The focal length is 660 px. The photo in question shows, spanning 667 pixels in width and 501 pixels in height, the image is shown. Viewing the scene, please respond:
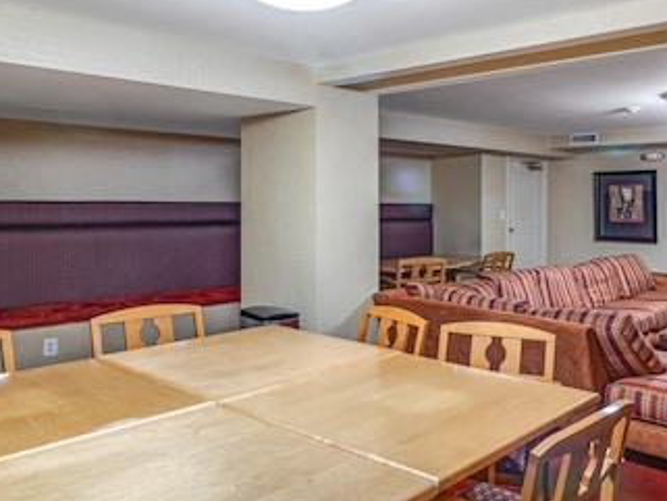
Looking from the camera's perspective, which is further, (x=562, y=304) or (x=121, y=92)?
(x=562, y=304)

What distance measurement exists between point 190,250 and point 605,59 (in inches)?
146

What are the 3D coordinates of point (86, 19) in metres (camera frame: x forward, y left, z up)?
(3.33, 1.14, 1.08)

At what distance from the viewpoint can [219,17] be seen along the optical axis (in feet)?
10.5

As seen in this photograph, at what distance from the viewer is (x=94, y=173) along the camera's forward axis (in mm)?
5376

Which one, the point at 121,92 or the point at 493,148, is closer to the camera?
the point at 121,92

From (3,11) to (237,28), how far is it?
0.99 meters

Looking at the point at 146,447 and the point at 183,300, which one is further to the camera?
the point at 183,300

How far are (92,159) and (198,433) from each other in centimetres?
407

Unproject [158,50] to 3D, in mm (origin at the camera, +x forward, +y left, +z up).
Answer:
(3571, 872, 1021)

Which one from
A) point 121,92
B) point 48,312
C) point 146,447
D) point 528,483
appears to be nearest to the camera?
point 528,483

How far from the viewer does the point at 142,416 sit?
190 cm

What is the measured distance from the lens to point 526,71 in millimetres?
3527

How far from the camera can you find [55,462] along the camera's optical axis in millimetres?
1581

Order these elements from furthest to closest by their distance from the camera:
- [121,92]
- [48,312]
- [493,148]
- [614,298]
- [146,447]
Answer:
[493,148] → [614,298] → [48,312] → [121,92] → [146,447]

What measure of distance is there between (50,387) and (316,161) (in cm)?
241

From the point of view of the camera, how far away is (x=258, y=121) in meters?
4.73

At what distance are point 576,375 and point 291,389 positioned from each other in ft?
5.23

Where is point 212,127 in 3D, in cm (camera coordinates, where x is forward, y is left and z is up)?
(530, 90, 94)

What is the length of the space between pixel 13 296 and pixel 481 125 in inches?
173

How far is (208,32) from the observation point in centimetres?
347

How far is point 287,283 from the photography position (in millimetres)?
4550

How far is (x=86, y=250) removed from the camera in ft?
17.2
